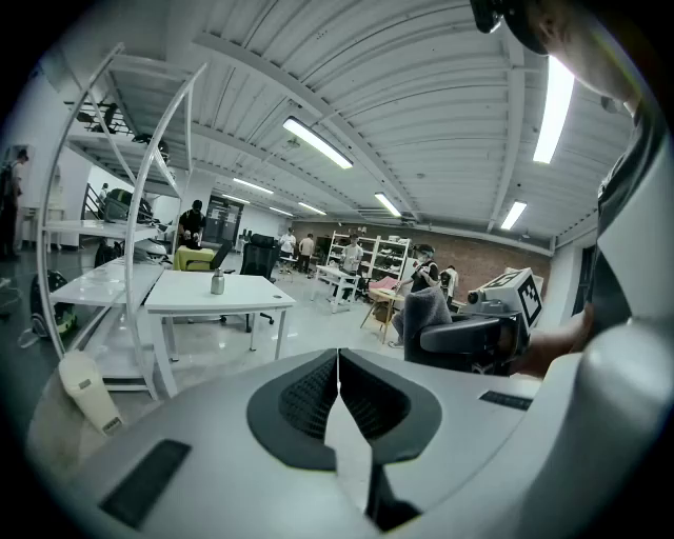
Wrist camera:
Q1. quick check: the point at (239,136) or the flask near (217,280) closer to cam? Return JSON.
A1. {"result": "flask near (217,280)"}

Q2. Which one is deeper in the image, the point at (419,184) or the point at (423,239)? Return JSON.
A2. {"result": "point at (423,239)"}

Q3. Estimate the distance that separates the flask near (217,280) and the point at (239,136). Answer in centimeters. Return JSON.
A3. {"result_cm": 324}

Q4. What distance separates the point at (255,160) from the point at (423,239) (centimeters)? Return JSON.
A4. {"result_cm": 505}

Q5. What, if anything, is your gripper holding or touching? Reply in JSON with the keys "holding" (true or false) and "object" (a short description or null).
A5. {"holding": true, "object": "thin, flat, pale pointed piece"}

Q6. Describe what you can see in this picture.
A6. A wide-angle view of a busy workshop-like room with white tables, shelving, chairs and several people, with a gripper in the foreground and a person close by on the right.

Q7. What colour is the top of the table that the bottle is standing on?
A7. White

